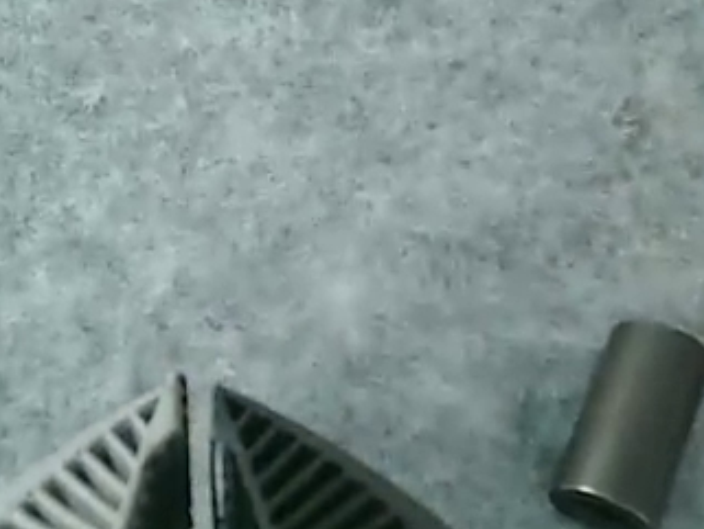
est. distance the grey carpet seen at column 40, row 49 to the loose sleeve seen at column 634, row 429 (centimetres)	14.6
farther one between the loose sleeve seen at column 634, row 429 and the grey carpet seen at column 40, row 49	grey carpet
d(pixel column 422, row 172, pixel column 393, row 159) (centimetres)	0.7
